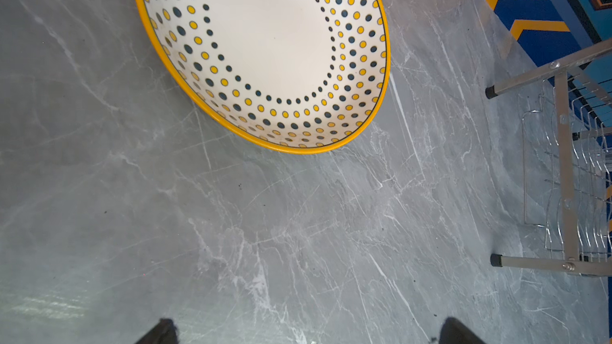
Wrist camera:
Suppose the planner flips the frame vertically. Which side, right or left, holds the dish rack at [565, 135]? Right
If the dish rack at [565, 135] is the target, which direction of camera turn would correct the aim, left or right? Right
